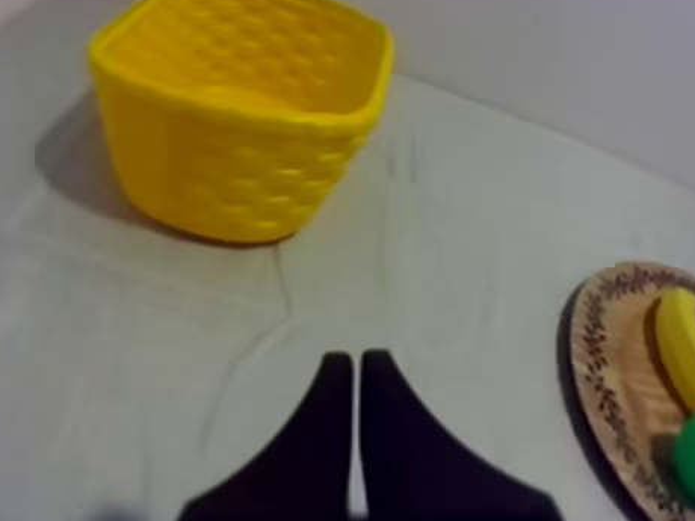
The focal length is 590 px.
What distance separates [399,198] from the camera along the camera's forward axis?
50.3cm

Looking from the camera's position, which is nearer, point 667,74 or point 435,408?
point 435,408

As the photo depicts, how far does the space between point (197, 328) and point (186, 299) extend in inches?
0.95

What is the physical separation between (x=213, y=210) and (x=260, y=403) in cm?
13.0

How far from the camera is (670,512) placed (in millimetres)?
316

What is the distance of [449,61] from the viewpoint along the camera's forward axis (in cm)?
66.8

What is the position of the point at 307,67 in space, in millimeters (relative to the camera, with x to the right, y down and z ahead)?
(-36, -176, 512)

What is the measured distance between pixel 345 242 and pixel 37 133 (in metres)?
0.273

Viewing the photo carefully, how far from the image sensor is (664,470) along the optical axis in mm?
345

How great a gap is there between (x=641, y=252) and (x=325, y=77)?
36.5 centimetres

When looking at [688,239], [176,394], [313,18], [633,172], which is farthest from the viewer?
[633,172]

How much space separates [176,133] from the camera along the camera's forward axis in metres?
0.326

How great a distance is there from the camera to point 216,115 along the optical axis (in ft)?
1.027

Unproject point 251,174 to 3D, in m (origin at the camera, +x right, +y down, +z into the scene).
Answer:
(-0.058, -0.052, 0.348)

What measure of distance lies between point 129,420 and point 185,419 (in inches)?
1.21

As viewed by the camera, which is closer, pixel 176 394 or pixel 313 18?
pixel 176 394

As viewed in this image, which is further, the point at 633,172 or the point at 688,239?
the point at 633,172

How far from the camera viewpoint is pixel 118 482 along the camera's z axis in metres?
0.259

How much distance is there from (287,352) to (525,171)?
0.370 m

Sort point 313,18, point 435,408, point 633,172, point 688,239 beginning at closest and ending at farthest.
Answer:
point 435,408
point 313,18
point 688,239
point 633,172

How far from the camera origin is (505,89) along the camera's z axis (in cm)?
68.1

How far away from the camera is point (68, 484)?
249mm

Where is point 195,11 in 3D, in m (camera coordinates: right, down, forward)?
(-0.129, -0.212, 0.452)
